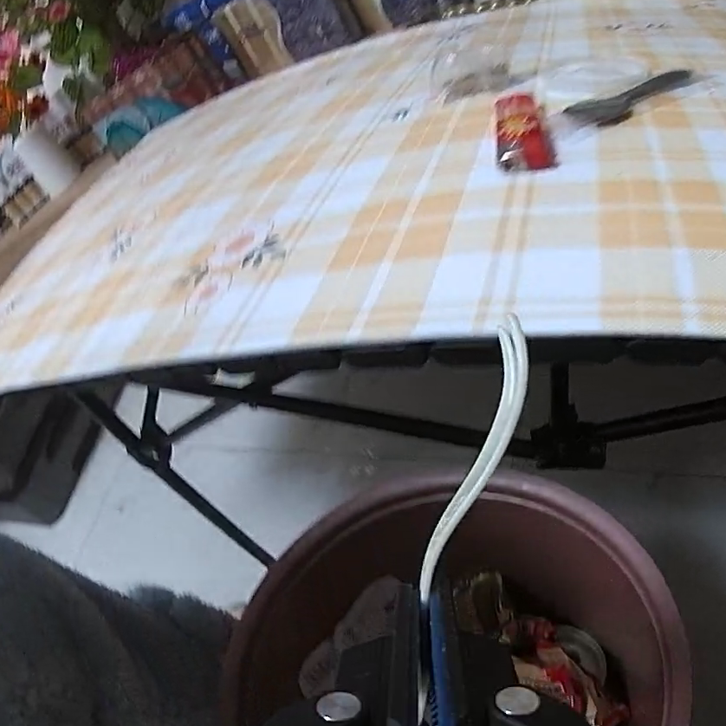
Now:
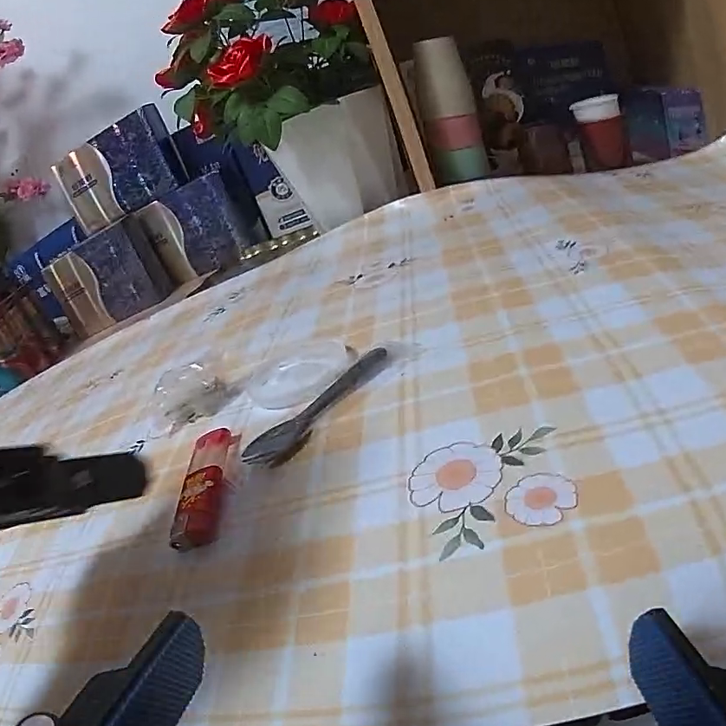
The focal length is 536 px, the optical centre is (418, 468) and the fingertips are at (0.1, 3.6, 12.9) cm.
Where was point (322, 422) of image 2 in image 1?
[642, 106]
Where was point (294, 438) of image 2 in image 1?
[620, 109]
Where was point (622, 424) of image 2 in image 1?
out of view
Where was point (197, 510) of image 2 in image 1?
[529, 140]
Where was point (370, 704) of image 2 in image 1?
out of view
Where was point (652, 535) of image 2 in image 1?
out of view
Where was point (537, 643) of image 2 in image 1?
out of view
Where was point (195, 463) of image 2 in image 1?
[506, 112]
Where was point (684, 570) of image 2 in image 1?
out of view
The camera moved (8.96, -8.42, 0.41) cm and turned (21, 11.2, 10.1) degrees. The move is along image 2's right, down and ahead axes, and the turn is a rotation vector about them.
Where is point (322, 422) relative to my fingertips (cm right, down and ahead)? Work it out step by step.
In image 1: (642, 106)
Lens distortion: too large to triangulate
Depth ≈ 27.7 cm
Right of the camera = (x - centre x) × depth / focal length = (322 - 418) × 27.7 / 536 = -5.0 cm
Down from the camera = (y - centre y) × depth / focal length = (422 - 468) × 27.7 / 536 = -2.4 cm
From the fingertips = (right, down, depth) - fingertips = (-5.0, -2.4, 27.7) - (0.1, 3.6, 12.9) = (-5.1, -6.0, 14.8) cm
Between the fingers? no
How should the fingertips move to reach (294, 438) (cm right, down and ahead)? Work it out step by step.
In image 1: (620, 109)
Lens distortion: too large to triangulate
Depth ≈ 26.5 cm
Right of the camera ≈ -6.3 cm
Down from the camera ≈ -1.5 cm
From the fingertips = (right, down, depth) - fingertips = (-6.3, -1.5, 26.5) - (0.1, 3.6, 12.9) = (-6.4, -5.1, 13.6) cm
Between the fingers? no
